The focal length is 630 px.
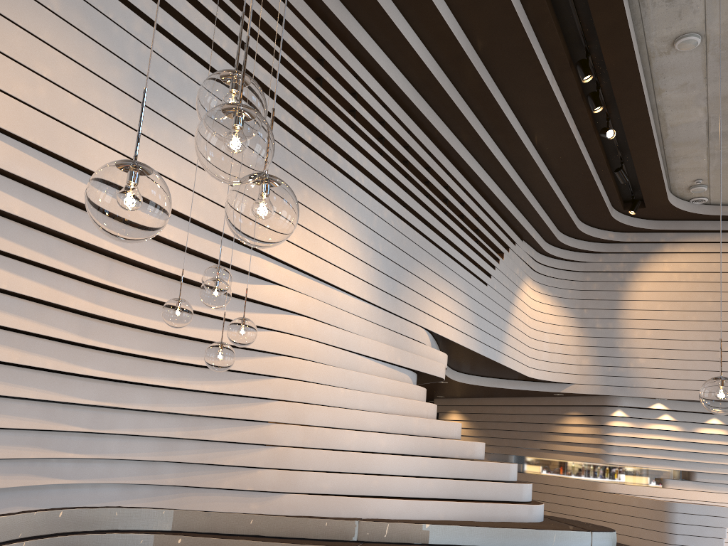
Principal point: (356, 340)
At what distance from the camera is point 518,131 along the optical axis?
810 cm

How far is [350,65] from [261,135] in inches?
204

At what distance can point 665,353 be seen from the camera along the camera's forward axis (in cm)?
1136

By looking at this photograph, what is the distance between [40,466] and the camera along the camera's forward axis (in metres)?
4.04

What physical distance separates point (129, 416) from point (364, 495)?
6.59 ft

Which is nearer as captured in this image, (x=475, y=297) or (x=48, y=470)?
(x=48, y=470)

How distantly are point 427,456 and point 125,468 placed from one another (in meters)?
2.87

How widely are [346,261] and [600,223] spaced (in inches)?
290

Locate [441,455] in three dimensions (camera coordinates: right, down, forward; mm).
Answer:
(797, 1081, 5916)

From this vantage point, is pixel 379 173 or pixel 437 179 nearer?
pixel 379 173

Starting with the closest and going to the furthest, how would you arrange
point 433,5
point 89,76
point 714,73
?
point 89,76 < point 433,5 < point 714,73

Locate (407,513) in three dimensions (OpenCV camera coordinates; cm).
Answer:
(42, 146, 529)

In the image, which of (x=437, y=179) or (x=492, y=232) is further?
(x=492, y=232)

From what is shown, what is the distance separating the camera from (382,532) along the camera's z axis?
505cm

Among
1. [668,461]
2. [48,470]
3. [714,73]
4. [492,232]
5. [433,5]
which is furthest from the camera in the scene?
[668,461]

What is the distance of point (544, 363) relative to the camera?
11621 millimetres

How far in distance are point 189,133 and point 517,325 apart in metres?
7.70

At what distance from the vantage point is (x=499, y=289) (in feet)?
32.1

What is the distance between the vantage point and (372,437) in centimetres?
547

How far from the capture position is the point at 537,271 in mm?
11670

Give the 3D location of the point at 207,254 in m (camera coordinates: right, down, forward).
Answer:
(-1.02, -0.59, 4.30)

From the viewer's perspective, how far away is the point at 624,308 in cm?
1169

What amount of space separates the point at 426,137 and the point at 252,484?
4.71 metres
